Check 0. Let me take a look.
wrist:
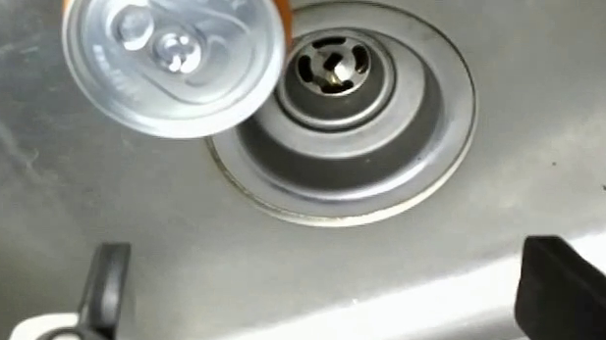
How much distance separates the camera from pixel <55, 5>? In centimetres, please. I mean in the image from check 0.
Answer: 27.2 cm.
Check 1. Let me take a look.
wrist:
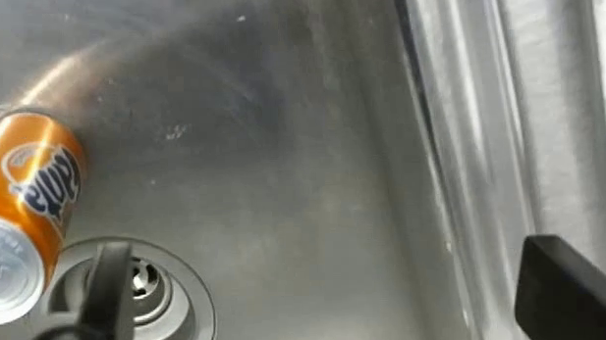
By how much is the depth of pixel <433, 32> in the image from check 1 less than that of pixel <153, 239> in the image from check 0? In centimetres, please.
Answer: 12.4 cm.
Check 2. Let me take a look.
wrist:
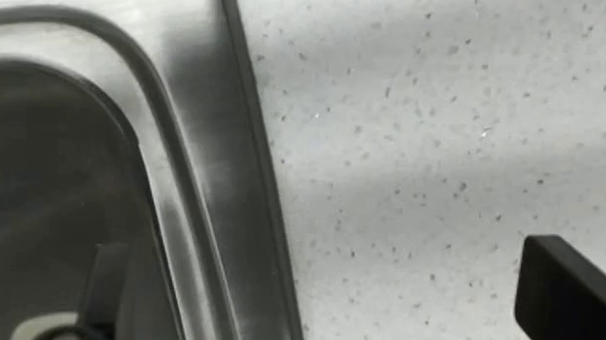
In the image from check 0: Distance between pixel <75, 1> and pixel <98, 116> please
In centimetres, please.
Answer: 15.0 cm.
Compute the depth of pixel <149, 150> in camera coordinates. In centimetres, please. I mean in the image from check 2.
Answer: 27.6 cm.
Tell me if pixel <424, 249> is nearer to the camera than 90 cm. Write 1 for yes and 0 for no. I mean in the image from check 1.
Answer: 1
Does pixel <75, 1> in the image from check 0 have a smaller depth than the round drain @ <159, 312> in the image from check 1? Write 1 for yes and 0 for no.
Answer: 1
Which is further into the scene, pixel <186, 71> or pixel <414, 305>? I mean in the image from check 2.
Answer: Pixel <414, 305>.
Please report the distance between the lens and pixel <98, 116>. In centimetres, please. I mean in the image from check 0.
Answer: 30.5 cm.
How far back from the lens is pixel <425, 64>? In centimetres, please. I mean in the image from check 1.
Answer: 23.2 cm.
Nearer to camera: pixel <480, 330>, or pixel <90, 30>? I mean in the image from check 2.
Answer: Pixel <90, 30>.
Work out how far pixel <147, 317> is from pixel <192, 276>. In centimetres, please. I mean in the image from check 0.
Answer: 4.0 cm.
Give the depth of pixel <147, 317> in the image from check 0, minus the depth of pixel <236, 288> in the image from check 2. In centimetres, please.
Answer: 8.2 cm.
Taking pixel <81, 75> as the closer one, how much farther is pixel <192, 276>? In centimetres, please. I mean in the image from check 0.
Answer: 19.2 cm.
